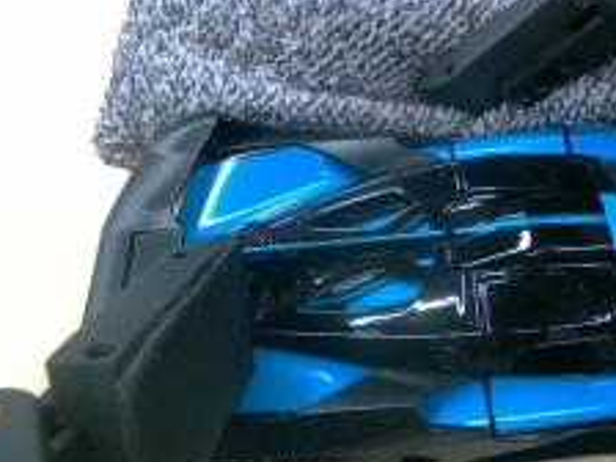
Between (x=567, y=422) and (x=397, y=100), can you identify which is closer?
(x=567, y=422)

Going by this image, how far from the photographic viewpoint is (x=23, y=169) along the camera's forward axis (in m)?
0.173

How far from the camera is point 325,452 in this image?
0.086 meters

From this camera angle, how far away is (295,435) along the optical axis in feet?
0.278

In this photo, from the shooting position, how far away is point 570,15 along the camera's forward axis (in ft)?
0.351

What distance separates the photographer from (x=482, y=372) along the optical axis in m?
0.093

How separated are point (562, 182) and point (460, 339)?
38mm

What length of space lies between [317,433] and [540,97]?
3.19 inches

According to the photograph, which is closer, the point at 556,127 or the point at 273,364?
the point at 273,364

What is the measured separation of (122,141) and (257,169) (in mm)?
40

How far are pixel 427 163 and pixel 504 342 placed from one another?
39 mm

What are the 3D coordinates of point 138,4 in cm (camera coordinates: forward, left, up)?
(14.2, 3.7, 5.1)

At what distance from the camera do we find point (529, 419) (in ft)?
0.300

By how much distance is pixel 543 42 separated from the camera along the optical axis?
0.112m

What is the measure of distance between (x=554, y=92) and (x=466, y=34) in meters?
0.023

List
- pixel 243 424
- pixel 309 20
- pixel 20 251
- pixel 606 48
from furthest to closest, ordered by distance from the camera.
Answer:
pixel 20 251
pixel 309 20
pixel 606 48
pixel 243 424

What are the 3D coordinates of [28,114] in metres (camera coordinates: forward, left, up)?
(0.184, 0.077, 0.033)

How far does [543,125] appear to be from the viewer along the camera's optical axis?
122 mm

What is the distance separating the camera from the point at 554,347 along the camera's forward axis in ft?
0.305

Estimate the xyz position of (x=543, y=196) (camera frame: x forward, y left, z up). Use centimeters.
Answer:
(10.4, -4.3, 0.6)

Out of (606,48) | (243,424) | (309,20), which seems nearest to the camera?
(243,424)

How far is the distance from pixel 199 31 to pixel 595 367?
107 millimetres
